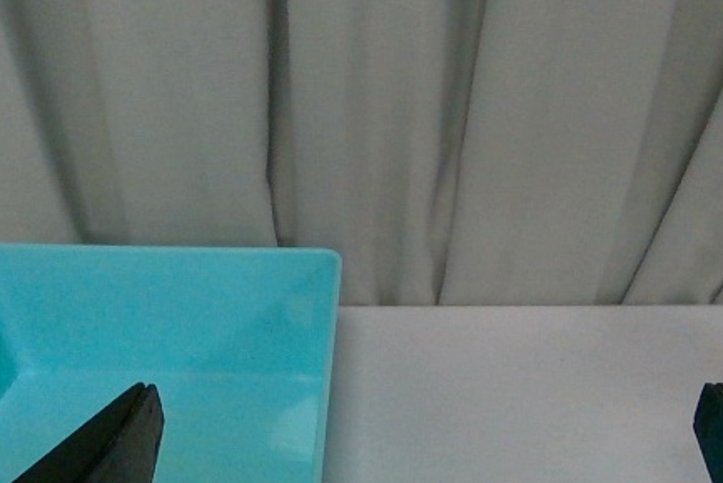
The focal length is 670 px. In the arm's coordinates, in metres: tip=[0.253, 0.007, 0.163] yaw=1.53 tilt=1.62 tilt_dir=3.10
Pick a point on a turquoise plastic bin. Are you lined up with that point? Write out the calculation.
Turquoise plastic bin: at (27, 335)
Where the gripper would land if lowered straight down: below the image
Offset right in the image ≈ -0.232 m
Offset up in the image ≈ 0.300 m
Image right, in the arm's axes = (cos(yaw), sin(yaw)) = (cos(1.53), sin(1.53)) = (0.041, 0.999)
Image up, in the arm's axes = (-sin(yaw), cos(yaw)) = (-0.999, 0.041)
Move = offset right · image right + offset up · image up = -0.232 · (0.041, 0.999) + 0.300 · (-0.999, 0.041) = (-0.309, -0.219) m
New position = tip + move = (0.253, 0.007) + (-0.309, -0.219) = (-0.056, -0.212) m
Length of the move = √((-0.309)² + (-0.219)²) = 0.379 m
Lined up (within 0.02 m)? 0.379 ≥ 0.02, so no
